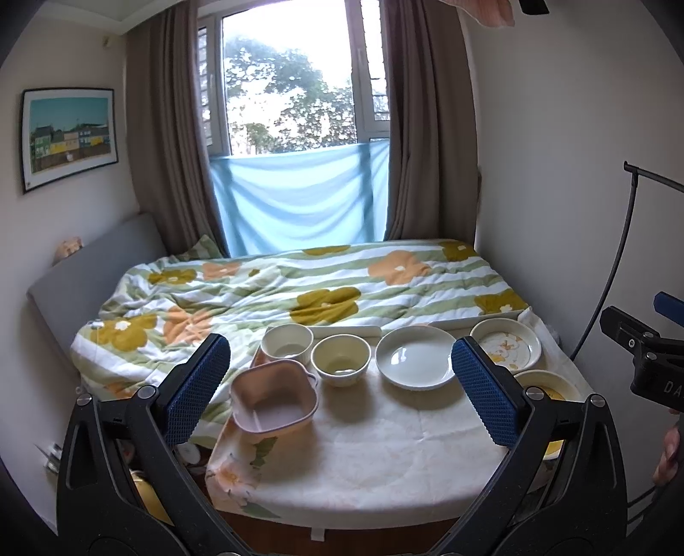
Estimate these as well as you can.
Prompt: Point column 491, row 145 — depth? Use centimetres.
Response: 113.8

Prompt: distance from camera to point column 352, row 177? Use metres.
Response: 1.585

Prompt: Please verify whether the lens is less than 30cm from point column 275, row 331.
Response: No.

